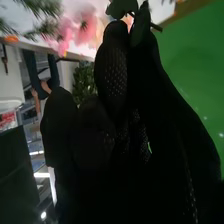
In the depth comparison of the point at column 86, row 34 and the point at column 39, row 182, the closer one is the point at column 86, row 34.
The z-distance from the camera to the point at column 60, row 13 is 20.6 cm.
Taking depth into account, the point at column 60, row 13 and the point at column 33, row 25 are 5.2 cm apart.
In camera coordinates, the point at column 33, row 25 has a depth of 20.7 cm.
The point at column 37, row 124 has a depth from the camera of 391.7 cm.
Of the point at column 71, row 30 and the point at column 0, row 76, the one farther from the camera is the point at column 0, row 76.
